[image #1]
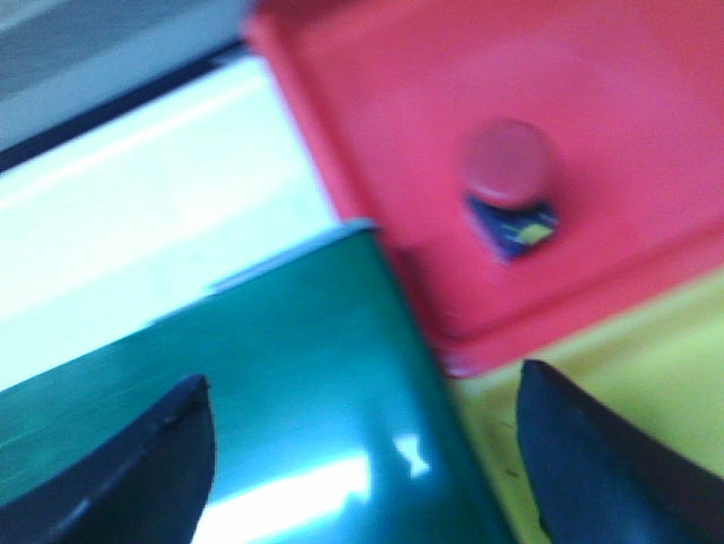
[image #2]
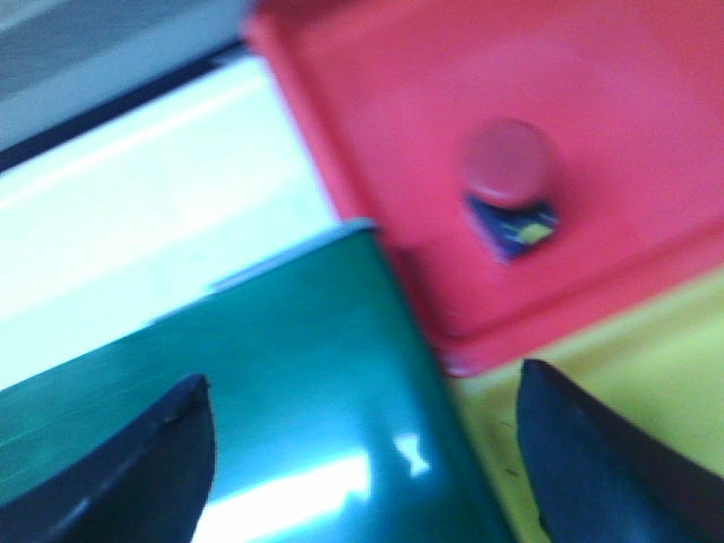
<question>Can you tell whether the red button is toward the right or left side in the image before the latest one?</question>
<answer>Right</answer>
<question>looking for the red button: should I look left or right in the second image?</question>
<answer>Right</answer>
